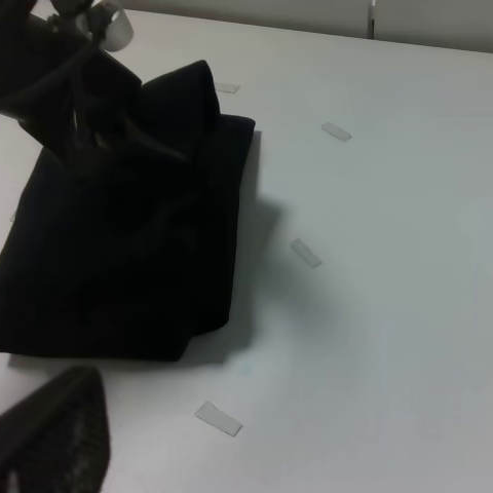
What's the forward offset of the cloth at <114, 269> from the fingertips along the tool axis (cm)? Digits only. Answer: 27.6
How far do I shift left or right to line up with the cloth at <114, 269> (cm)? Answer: 13.9 to the left
